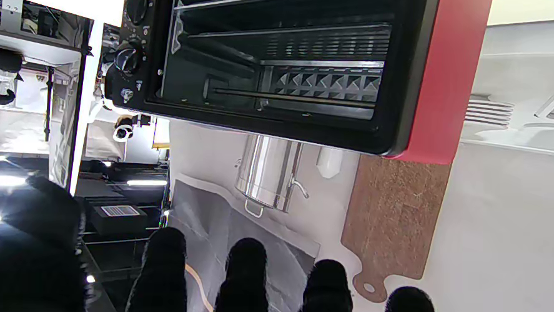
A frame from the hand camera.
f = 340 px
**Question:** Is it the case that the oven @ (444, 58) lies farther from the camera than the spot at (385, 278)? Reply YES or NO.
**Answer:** NO

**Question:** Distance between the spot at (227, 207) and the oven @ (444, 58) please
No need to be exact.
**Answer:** about 678 mm

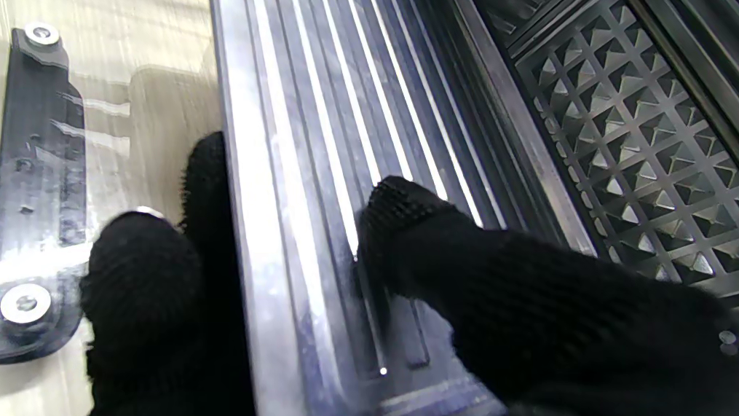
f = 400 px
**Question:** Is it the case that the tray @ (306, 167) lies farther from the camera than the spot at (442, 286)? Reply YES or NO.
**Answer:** YES

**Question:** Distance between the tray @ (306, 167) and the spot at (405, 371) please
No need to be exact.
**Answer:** about 61 mm

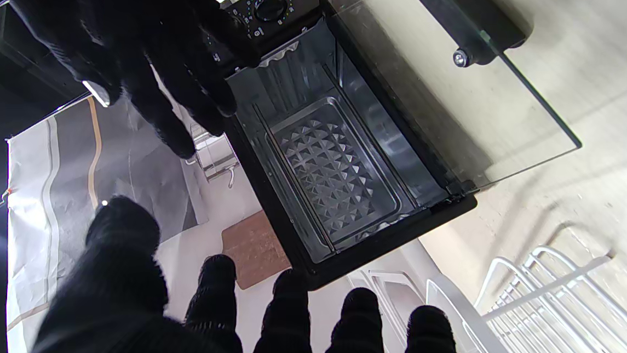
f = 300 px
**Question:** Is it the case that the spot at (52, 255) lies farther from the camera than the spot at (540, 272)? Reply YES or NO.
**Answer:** YES

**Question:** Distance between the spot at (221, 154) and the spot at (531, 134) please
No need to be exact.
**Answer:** about 648 mm

